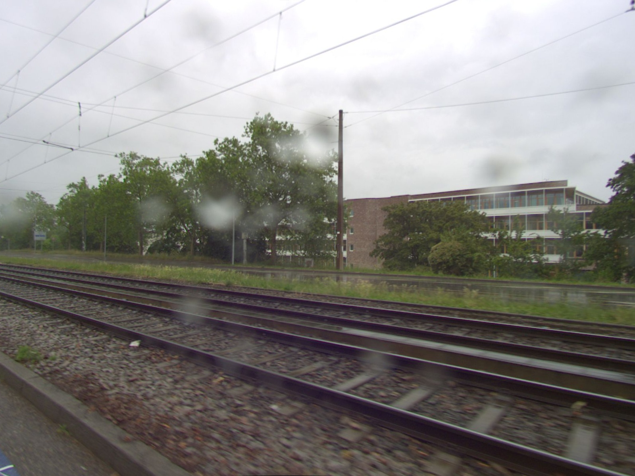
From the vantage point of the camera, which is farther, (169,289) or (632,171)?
(632,171)

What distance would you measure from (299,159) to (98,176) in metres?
39.2

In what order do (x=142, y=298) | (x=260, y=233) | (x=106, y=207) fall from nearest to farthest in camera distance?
(x=142, y=298), (x=260, y=233), (x=106, y=207)

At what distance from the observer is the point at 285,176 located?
131 feet

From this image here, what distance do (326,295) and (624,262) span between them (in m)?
30.9

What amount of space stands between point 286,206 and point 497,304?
111 feet

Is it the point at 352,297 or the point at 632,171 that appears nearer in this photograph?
the point at 352,297

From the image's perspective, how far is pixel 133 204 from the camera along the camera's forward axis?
1869 inches

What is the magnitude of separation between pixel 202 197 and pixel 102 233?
2798 centimetres

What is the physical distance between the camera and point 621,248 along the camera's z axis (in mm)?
34088

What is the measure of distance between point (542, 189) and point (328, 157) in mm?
49688

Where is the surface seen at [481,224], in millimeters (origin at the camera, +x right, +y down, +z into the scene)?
(13735, -1127, 34670)

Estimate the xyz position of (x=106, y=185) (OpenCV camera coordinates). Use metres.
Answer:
(-32.33, -7.85, 58.44)

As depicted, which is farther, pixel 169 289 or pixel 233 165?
pixel 233 165

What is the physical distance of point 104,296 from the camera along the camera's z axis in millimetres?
10893

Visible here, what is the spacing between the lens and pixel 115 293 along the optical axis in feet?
35.1

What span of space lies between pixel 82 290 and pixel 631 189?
36.0 m

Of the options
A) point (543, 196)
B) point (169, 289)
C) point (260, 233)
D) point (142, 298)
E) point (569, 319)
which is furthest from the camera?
point (543, 196)

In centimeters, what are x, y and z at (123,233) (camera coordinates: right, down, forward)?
(-2833, -68, 5584)

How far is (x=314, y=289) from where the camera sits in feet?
38.5

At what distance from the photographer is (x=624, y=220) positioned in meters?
33.1

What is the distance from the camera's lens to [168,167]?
44016 millimetres

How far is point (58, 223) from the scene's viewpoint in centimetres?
6239
